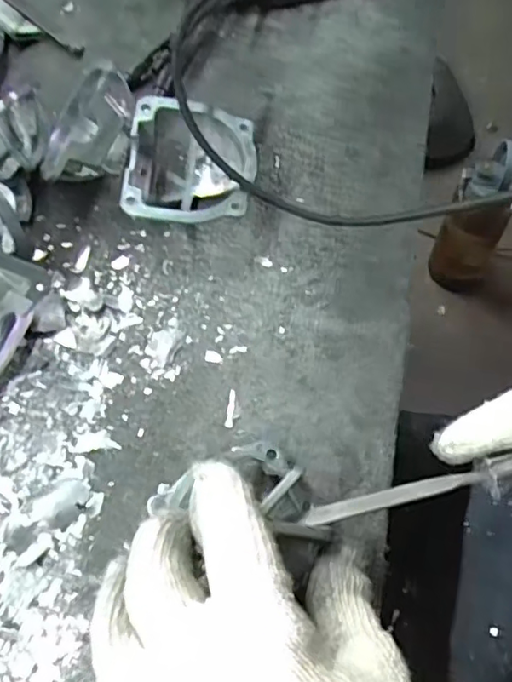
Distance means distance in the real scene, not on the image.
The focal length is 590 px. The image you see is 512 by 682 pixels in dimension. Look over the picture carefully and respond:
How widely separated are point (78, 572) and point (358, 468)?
0.498 ft

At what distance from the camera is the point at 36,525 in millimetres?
300

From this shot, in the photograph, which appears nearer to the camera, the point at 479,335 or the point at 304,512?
the point at 304,512

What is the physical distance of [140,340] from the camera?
13.89 inches

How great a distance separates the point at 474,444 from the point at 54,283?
0.264 metres

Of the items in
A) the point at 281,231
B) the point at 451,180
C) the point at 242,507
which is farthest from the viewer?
the point at 451,180

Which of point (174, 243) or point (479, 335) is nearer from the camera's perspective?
point (174, 243)

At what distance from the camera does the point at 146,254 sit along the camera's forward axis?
1.262ft

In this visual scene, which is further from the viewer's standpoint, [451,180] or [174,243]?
[451,180]

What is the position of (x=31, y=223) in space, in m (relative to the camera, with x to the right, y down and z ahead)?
(-0.152, -0.080, 0.400)

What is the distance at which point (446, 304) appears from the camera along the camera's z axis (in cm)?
130.3

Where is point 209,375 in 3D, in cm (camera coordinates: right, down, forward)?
(-2.7, 2.0, 34.2)

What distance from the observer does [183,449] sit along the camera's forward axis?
12.67 inches

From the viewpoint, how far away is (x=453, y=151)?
148.4cm

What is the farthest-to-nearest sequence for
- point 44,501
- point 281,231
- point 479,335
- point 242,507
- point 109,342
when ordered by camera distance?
point 479,335
point 281,231
point 109,342
point 44,501
point 242,507

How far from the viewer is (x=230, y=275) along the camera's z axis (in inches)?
14.70

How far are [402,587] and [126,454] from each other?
23.0cm

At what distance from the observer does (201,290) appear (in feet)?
1.210

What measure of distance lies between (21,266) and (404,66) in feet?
1.103

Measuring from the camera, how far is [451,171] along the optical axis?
1582mm

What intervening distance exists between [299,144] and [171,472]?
24.9 centimetres

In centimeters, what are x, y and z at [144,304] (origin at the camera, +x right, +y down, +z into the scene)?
(-6.9, -2.3, 36.6)

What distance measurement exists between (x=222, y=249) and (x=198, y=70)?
176 mm
